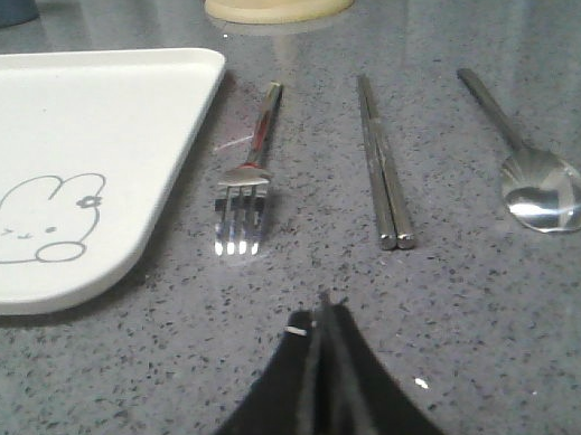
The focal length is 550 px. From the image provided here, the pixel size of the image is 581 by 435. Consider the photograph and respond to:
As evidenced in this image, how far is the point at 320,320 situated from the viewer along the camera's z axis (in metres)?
0.107

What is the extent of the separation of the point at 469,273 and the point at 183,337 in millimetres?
108

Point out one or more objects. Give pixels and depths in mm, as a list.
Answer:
- spoon (528, 168): 256 mm
- fork (251, 176): 251 mm

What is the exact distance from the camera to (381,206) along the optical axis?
0.806ft

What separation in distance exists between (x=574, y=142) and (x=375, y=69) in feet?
0.501

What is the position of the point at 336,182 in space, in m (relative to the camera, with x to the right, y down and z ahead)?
(0.022, -0.017, 0.268)

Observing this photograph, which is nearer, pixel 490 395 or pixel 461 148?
pixel 490 395

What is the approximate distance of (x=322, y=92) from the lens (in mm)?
361

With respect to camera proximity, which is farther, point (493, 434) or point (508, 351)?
point (508, 351)

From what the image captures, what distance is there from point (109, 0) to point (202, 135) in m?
0.377

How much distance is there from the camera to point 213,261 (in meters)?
0.226

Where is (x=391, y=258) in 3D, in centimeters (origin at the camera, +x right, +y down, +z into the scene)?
(4.0, 1.6, 21.9)

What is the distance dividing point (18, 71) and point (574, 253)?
398 mm

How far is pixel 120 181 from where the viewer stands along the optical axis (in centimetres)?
28.2

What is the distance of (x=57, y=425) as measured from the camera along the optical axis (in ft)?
0.557

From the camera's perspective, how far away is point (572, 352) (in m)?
0.174

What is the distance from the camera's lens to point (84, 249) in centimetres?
23.8
